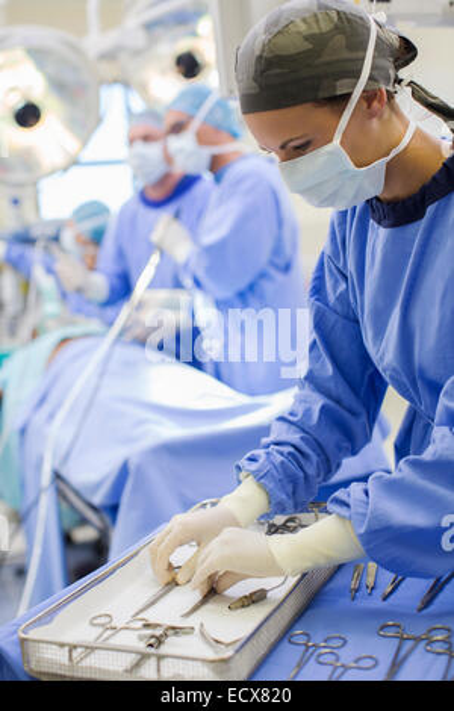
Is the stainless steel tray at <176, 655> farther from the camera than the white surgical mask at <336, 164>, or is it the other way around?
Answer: The white surgical mask
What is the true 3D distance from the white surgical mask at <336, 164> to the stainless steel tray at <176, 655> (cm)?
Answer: About 63.2 cm
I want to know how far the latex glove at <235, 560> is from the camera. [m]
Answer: About 1.483 m
